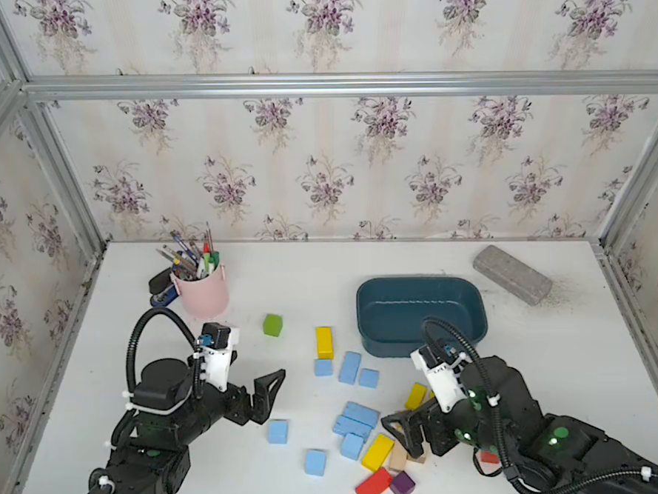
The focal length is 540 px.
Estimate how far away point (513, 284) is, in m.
1.121
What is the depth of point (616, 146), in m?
1.095
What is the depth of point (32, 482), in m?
0.873
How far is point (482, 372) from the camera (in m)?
0.585
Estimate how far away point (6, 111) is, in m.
0.876
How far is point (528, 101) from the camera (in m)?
1.033
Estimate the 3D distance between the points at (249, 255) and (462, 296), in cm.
48.5
